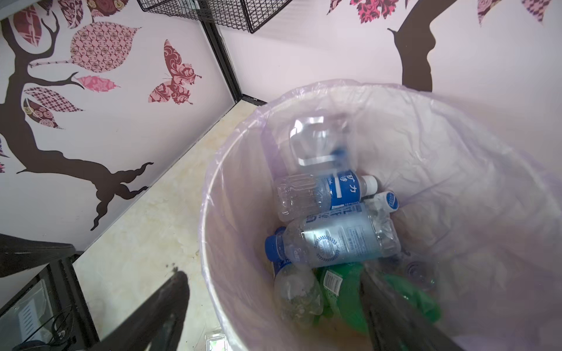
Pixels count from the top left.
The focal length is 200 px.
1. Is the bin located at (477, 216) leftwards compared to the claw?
nope
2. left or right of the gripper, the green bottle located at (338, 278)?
right
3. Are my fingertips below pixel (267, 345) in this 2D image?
nope
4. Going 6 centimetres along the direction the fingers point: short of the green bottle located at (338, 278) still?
yep
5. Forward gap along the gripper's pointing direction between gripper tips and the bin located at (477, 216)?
8.2 centimetres
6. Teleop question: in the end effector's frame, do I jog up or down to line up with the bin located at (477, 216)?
down
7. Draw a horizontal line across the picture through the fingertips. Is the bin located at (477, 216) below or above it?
above
